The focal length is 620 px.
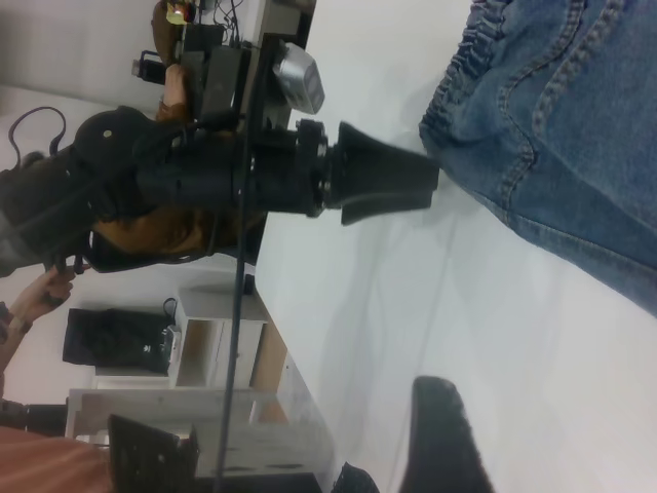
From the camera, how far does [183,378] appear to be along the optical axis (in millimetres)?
3090

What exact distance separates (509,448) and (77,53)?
2.988 metres

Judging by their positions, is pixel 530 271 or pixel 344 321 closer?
pixel 530 271

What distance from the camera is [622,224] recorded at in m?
0.313

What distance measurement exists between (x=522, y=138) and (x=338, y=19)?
419 mm

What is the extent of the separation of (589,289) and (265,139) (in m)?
0.211

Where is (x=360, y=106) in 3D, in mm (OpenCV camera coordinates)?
(39, -153, 652)

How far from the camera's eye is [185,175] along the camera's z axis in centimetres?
40.0

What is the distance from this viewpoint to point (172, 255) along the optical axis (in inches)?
81.72

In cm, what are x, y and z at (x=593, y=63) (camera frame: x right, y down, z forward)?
(14.1, -9.9, 32.8)

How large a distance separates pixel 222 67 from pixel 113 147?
4.348ft

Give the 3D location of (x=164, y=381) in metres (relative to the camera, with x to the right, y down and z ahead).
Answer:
(-0.814, 0.665, 3.225)

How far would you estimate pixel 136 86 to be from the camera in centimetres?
283.9

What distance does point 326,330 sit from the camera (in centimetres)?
68.3

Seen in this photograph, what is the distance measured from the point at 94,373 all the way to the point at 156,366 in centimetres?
29.4

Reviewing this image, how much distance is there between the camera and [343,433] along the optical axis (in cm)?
62.5

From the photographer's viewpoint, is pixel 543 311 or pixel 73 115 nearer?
pixel 543 311

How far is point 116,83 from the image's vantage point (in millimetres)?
2819

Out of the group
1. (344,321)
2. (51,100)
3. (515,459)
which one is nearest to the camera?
(515,459)

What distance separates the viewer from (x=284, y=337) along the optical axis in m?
0.804

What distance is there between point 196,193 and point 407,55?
10.59 inches

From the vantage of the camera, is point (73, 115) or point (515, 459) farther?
point (73, 115)

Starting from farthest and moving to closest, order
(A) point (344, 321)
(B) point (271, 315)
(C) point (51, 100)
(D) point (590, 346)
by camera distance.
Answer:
(C) point (51, 100), (B) point (271, 315), (A) point (344, 321), (D) point (590, 346)
